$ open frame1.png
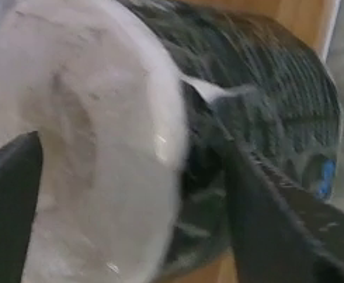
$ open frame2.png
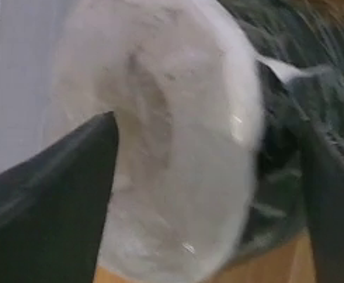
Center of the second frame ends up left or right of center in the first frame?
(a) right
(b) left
b
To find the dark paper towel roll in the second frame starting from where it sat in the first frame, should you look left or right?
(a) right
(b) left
a
